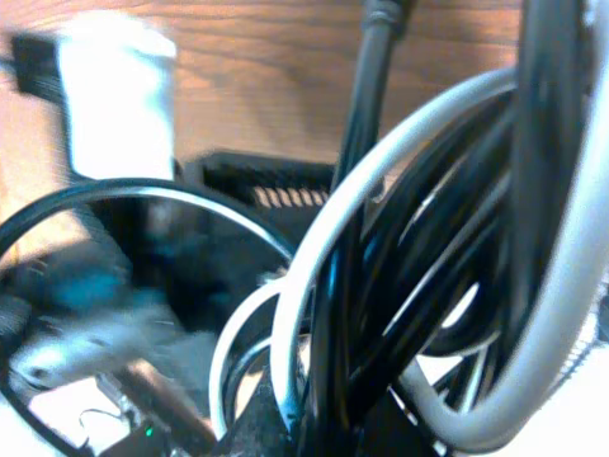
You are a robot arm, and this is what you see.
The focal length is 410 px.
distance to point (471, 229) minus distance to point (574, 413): -10.8 centimeters.
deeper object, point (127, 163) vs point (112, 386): Point (112, 386).
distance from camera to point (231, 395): 15.1 centimeters.
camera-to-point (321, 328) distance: 8.2 centimeters.
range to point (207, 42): 31.3 centimeters.
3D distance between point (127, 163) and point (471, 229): 10.5 centimeters.
